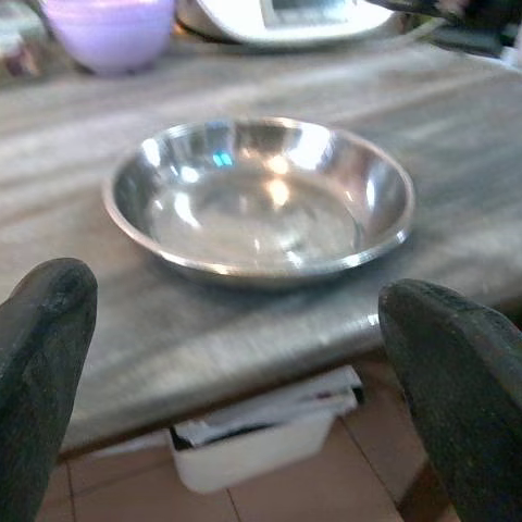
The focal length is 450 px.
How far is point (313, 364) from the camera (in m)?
0.178
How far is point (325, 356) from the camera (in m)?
0.179
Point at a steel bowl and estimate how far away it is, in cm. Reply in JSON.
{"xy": [268, 201], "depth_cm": 25.6}
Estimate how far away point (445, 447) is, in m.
0.076
